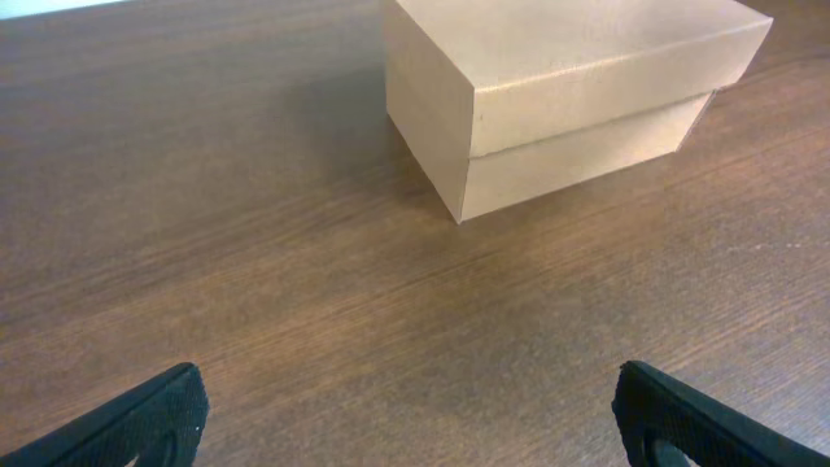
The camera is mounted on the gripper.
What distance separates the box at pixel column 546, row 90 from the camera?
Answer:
approx. 21.3 centimetres
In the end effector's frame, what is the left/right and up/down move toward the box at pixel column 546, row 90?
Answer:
6.7 centimetres to the right / 4.4 centimetres up
